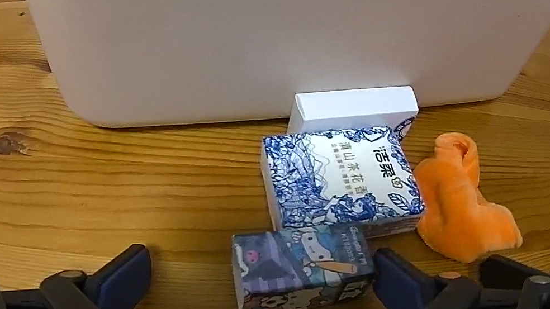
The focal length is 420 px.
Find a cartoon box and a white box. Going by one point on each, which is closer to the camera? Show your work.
Cartoon box: pixel (299, 277), depth ~ 13.3 cm
White box: pixel (355, 107), depth ~ 18.4 cm
Compare the depths: 13.3 < 18.4
Answer: cartoon box
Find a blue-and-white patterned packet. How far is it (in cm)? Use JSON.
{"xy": [341, 180], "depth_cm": 16.7}
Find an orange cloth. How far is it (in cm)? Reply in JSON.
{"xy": [459, 208], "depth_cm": 16.3}
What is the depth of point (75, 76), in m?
0.158
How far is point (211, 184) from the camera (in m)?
0.186
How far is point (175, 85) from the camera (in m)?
0.169
